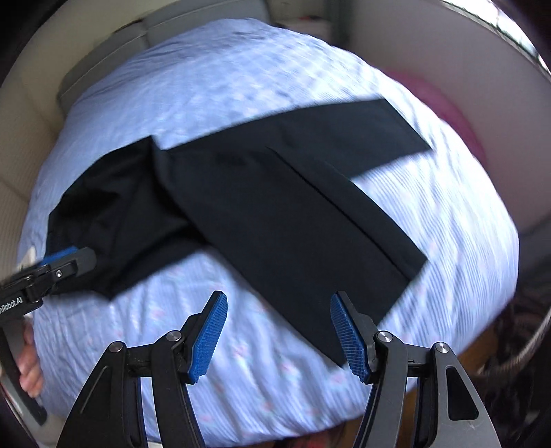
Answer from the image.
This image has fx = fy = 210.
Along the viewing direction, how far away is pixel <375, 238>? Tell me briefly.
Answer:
Estimated at 258mm.
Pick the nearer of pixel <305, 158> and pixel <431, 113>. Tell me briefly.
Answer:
Going with pixel <305, 158>.
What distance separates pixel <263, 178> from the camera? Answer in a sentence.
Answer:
The depth is 312mm.
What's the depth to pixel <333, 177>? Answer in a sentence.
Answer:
Pixel <333, 177> sits about 302mm away.
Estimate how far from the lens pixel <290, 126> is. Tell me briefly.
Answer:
Maybe 352mm.
